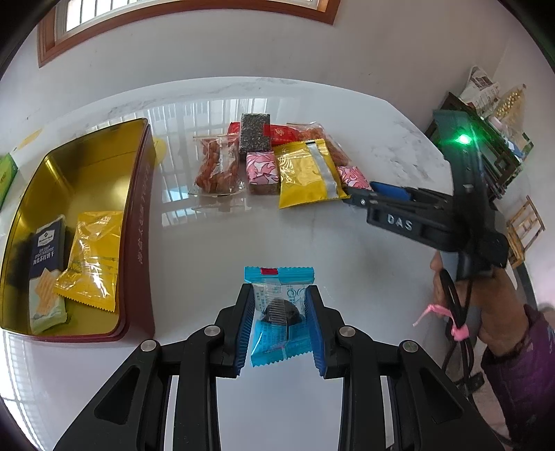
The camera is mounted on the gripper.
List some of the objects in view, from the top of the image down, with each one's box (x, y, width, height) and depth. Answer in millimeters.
black speckled snack bar: [239, 113, 33, 47]; 219 mm
red snack packet: [228, 122, 72, 25]; 255 mm
yellow snack packet: [274, 139, 75, 70]; 215 mm
pink wrapped candy: [246, 152, 34, 42]; 204 mm

